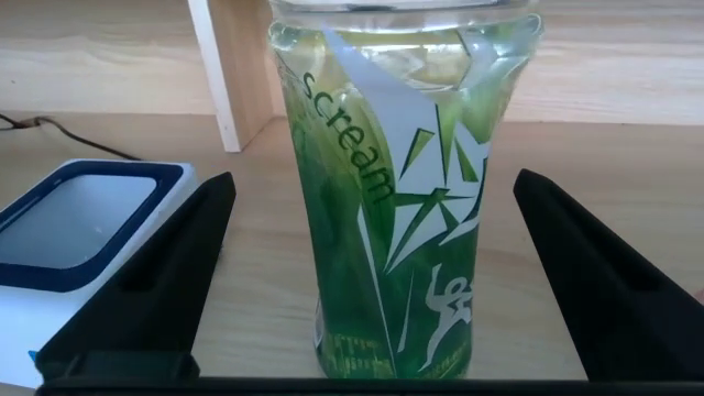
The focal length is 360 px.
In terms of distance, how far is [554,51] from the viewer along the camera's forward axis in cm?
37.0

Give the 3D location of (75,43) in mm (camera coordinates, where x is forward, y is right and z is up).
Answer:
(430, -336, 190)

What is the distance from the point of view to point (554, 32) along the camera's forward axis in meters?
0.360

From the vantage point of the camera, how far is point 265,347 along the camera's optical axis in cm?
17.0

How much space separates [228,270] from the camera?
21.4cm

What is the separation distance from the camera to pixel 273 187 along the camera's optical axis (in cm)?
28.6

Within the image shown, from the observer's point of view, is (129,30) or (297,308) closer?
(297,308)

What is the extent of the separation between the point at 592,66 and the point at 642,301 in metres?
0.389

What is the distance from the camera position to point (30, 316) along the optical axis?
0.437 ft

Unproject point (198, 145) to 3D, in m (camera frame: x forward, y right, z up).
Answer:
(0.365, -0.157, 0.055)

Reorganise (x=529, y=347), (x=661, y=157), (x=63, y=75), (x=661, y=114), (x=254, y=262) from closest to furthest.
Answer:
(x=529, y=347), (x=254, y=262), (x=661, y=157), (x=661, y=114), (x=63, y=75)

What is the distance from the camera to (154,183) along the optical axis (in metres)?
0.198

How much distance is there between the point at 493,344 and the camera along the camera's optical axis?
0.165m

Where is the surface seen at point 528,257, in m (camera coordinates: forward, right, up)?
(0.207, 0.102, -0.034)

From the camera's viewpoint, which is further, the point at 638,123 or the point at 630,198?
the point at 638,123

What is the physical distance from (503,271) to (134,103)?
479mm

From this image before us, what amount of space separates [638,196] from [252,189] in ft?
0.948

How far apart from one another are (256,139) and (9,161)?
0.857 ft

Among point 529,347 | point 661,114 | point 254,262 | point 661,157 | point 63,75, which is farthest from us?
point 63,75

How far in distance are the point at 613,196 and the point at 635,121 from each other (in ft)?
0.628

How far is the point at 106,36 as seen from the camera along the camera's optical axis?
0.415m

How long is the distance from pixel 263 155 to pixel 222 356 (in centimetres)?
20.1

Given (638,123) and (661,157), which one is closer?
(661,157)
